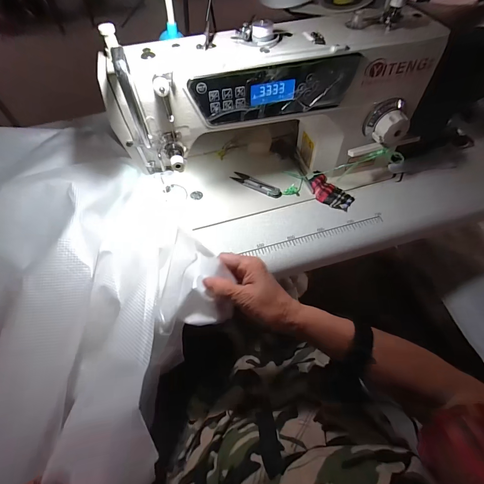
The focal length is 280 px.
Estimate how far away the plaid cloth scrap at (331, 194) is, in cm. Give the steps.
Endpoints: (309, 178), (347, 208)
Physical size ≈ 8.2 cm
Apparent size = √((347 - 309)² + (208 - 178)²) = 48 px
Distance = focal length · physical size / apparent size = 280 · 8.2 / 48 = 47.8 cm
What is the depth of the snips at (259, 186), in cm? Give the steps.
Endpoints: (231, 176), (280, 196)
Physical size ≈ 9.3 cm
Apparent size = √((280 - 231)² + (196 - 176)²) = 53 px
Distance = focal length · physical size / apparent size = 280 · 9.3 / 53 = 49.1 cm
